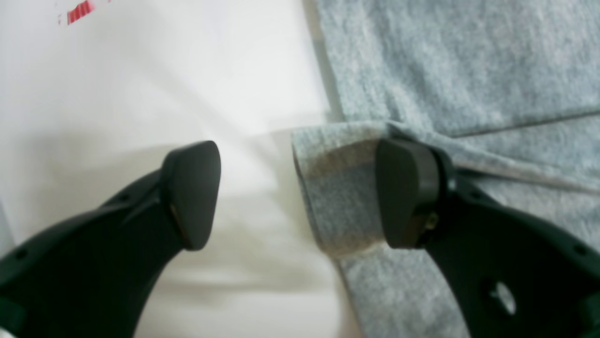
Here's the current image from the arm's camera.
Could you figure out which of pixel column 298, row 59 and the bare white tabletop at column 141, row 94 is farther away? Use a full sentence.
Measured from the camera, the farther of pixel column 298, row 59 and the bare white tabletop at column 141, row 94 is the bare white tabletop at column 141, row 94.
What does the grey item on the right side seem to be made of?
Soft knitted fabric
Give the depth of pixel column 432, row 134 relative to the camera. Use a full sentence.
Pixel column 432, row 134 is at a depth of 4.9 inches.
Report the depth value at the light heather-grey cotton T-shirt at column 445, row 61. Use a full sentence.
From the viewpoint of this photo, the light heather-grey cotton T-shirt at column 445, row 61 is 5.0 inches away.
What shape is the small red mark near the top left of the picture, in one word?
Rectangle
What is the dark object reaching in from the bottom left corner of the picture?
A black gripper finger
